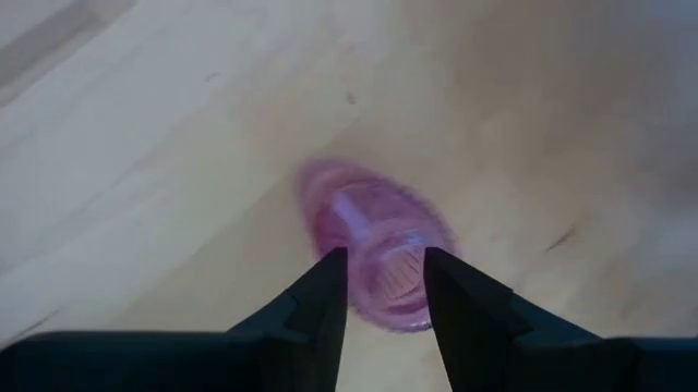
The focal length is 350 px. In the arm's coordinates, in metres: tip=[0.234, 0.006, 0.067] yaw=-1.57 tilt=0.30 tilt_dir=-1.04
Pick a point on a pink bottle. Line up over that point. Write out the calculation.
Pink bottle: pixel (366, 197)
Where the gripper would land: (338, 214)
Gap right in the image: about 0.015 m
Gap up in the image: about 0.007 m
Image right, in the arm's axes = (cos(yaw), sin(yaw)) = (cos(-1.57), sin(-1.57)) = (0.001, -1.000)
Image up, in the arm's axes = (-sin(yaw), cos(yaw)) = (1.000, 0.001)
Move = gap right * image right + gap up * image up = 0.015 * (0.001, -1.000) + 0.007 * (1.000, 0.001) = (0.007, -0.015) m
Target = tip + move = (0.234, 0.006) + (0.007, -0.015) = (0.241, -0.009) m
Length of the move = sqrt(0.007^2 + (-0.015)^2) = 0.017 m
Lined up before the move (within 0.02 m)? 0.017 < 0.02, so yes
